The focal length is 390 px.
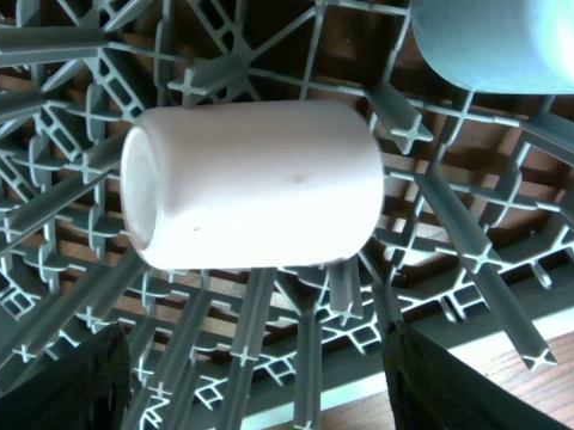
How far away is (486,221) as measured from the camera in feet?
0.719

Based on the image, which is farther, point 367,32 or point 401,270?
point 401,270

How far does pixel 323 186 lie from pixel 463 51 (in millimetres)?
67

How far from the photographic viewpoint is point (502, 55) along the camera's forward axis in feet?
0.388

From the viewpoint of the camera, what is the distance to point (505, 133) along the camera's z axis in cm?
21.4

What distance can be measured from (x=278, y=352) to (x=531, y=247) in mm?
171

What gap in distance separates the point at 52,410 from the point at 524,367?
0.308 metres

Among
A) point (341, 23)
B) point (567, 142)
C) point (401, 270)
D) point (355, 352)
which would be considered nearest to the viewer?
point (567, 142)

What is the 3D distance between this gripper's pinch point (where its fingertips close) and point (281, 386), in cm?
21.7

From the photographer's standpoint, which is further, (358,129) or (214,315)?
(214,315)

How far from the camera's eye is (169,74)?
20.1cm

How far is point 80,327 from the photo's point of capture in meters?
0.297

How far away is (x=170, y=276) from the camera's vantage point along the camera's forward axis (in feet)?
0.869

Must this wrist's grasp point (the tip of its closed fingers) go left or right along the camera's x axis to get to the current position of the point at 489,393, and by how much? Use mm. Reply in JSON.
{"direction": "right", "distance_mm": 42}

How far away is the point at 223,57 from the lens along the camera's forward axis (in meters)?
0.170

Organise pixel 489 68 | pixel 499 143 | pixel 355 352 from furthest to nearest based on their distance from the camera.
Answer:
pixel 355 352, pixel 499 143, pixel 489 68

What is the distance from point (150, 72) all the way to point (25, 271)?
7.43 inches

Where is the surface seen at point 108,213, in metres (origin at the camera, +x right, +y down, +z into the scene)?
(-0.119, -0.001, 0.247)

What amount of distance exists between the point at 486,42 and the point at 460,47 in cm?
2.0

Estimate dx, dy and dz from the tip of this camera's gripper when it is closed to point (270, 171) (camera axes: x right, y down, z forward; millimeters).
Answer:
(4, -49, 38)

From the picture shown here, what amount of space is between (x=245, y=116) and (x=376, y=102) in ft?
0.206

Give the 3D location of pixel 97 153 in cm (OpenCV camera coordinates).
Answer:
(-7.5, -2.4, 14.7)

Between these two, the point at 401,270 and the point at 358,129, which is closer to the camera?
the point at 358,129

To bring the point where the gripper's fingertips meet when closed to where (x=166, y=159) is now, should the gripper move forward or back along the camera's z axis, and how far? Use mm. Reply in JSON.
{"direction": "forward", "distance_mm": 26}

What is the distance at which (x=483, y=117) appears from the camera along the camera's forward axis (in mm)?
191

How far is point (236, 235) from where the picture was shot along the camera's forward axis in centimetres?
13.2

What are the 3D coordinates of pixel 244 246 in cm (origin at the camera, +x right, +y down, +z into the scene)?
(-1.5, 1.1, 13.7)
